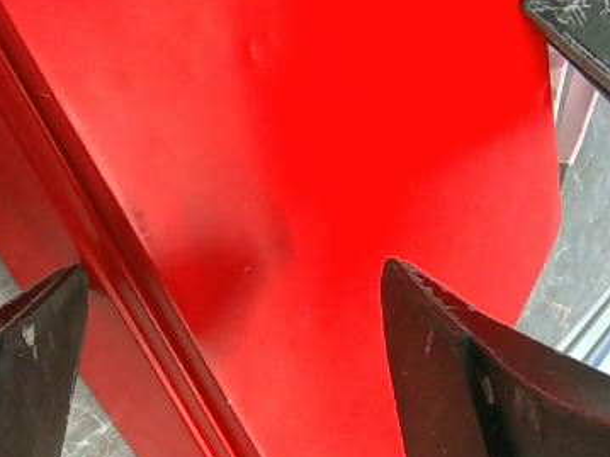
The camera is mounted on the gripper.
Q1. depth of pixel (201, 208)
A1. 5.2 in

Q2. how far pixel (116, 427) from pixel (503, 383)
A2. 6.4 in

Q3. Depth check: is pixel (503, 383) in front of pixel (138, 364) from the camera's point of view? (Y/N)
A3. Y

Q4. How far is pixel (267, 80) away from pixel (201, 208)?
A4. 1.3 in

